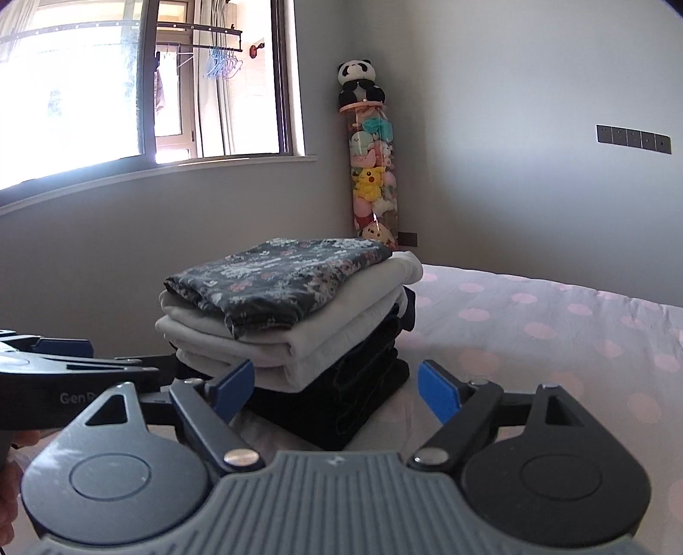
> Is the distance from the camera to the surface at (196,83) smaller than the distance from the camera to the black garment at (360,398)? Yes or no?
no
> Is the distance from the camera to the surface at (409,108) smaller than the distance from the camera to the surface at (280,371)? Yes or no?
no
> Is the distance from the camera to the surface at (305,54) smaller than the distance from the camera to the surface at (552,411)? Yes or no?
no
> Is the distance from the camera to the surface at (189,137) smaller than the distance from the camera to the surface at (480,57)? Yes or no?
no
